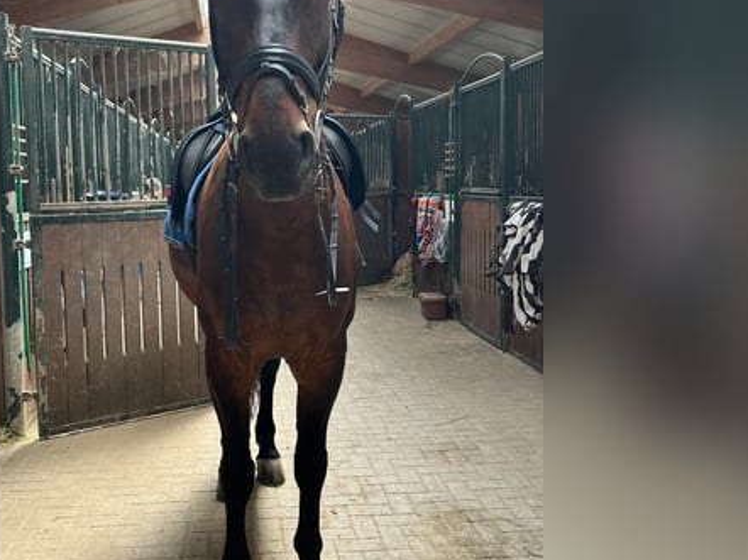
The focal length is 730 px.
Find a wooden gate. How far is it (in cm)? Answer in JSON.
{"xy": [107, 224], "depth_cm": 354.8}
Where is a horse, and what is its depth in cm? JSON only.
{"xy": [271, 212], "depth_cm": 195.2}
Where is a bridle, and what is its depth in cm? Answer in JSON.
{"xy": [290, 78], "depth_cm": 169.4}
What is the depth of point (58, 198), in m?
3.425
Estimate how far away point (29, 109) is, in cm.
327.9
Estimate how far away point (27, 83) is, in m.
3.278
